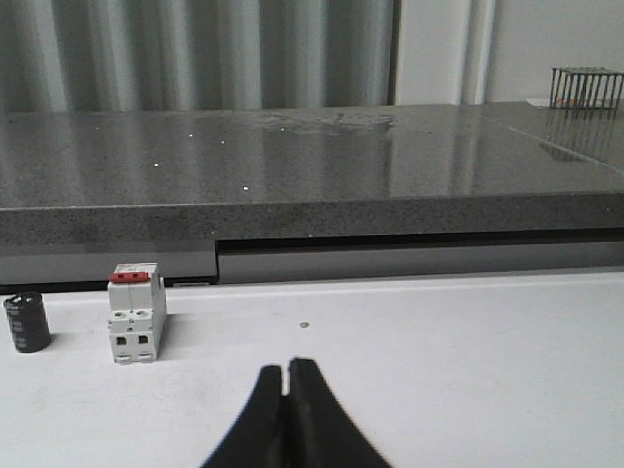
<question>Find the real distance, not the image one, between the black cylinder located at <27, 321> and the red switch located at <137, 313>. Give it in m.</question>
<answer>roughly 0.098 metres</answer>
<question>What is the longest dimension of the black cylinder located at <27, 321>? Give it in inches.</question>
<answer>It comes to about 2.0 inches.</answer>
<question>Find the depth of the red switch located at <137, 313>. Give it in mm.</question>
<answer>Somewhere near 456 millimetres.</answer>
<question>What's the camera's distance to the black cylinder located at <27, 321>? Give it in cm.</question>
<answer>Depth: 47.0 centimetres.</answer>
